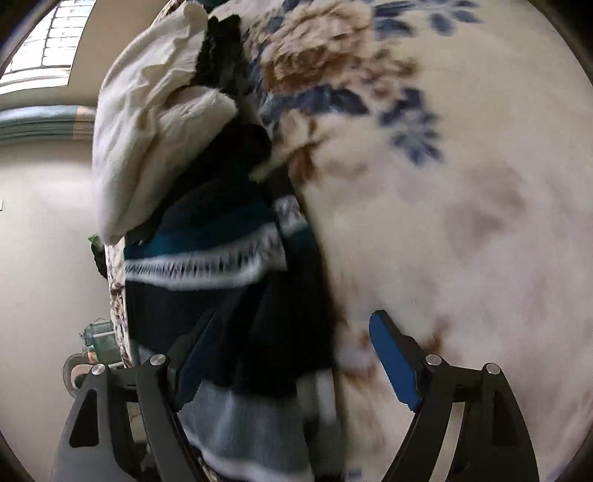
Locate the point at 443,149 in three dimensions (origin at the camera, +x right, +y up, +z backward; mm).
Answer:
(82, 57, -98)

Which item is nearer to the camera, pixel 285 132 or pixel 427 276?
pixel 427 276

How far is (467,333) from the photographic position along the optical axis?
9.7 centimetres

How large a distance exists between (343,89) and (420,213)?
10.3cm

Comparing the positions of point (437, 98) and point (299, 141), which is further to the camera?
point (299, 141)

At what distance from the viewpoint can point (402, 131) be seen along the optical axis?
0.366 feet

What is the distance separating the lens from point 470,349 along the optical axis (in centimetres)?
9.5

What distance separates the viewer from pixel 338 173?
0.144m

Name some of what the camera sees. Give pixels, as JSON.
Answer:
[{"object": "striped garment", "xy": [222, 297]}, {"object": "cream cloth", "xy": [148, 141]}, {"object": "pale floor", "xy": [37, 241]}]

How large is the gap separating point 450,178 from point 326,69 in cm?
12.4

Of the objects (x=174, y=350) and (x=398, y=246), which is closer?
(x=174, y=350)

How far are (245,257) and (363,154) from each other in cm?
10.4

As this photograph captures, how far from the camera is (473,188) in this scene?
0.298 feet

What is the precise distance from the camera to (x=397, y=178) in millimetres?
119

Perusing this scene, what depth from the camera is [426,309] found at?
114 millimetres

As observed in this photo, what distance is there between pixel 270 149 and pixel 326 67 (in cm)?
8.7

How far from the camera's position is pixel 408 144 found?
111 millimetres

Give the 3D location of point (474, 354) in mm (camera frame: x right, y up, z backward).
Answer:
(106, -62, -93)
